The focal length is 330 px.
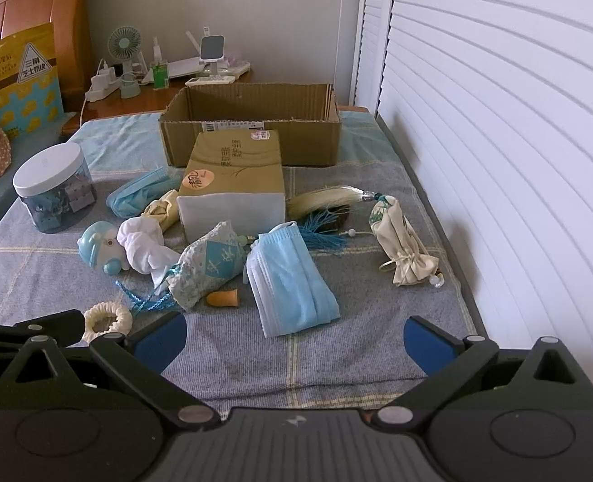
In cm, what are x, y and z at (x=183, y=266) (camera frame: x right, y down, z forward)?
(-8.9, 2.0, 25.8)

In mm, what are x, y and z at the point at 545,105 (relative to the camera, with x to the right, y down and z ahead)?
(177, -95, 177)

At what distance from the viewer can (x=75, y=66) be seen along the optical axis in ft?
2.48

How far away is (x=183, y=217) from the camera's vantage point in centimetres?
29.3

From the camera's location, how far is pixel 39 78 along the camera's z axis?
68.0 cm

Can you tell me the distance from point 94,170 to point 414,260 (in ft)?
1.46

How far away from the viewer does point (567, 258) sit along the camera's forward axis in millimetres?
166

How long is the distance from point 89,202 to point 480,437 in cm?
44.1

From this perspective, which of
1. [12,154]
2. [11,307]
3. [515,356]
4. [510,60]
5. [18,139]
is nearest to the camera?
[515,356]

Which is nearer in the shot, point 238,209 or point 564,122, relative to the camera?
point 564,122

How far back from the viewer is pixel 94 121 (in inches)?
22.26

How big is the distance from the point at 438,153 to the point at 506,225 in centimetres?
15.9

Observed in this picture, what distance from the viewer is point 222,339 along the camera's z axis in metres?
0.25

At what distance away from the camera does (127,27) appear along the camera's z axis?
0.71 metres

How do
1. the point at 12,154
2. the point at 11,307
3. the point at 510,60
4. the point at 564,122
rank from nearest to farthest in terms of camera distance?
the point at 564,122, the point at 510,60, the point at 11,307, the point at 12,154

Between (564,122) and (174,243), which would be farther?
(174,243)

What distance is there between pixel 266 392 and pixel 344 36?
106.2 cm

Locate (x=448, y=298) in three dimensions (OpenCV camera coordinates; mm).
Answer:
(135, 51, 275)

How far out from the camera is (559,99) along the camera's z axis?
0.526 ft

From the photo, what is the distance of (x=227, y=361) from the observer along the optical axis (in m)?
0.23

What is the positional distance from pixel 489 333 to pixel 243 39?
3.508 ft

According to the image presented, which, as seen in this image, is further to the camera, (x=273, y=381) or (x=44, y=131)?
(x=44, y=131)

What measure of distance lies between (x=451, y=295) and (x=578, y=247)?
0.440 feet
